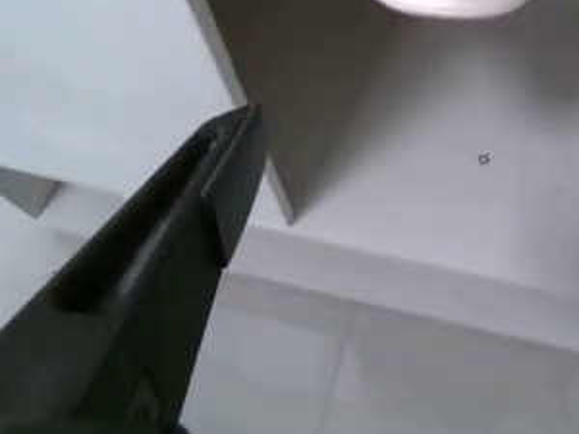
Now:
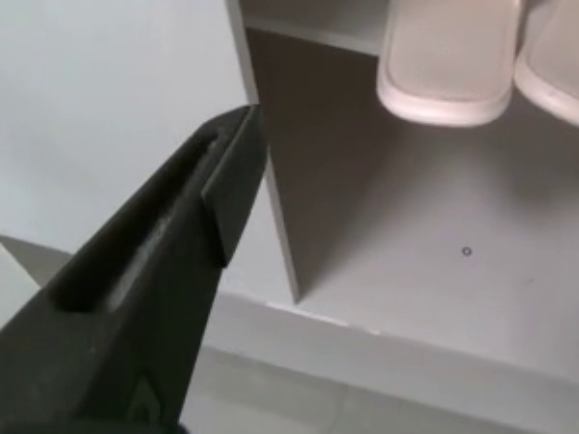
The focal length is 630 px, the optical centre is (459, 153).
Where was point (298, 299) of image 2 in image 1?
[292, 221]
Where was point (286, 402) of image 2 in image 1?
[293, 320]
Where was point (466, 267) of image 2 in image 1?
[481, 177]
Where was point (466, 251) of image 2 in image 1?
[482, 159]
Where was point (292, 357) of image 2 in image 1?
[296, 274]
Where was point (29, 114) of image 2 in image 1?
out of view
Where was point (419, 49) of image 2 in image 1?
out of view
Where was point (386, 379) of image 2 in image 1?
[399, 294]
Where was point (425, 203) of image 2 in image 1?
[434, 105]
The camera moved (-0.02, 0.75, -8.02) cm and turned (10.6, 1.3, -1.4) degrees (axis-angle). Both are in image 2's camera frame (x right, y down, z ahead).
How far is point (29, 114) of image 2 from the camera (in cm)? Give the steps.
Match in image 1: out of view, so can't triangulate
Depth ~ 38.6 cm
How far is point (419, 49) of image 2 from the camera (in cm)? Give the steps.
Match in image 1: out of view, so can't triangulate
Depth ~ 35.7 cm
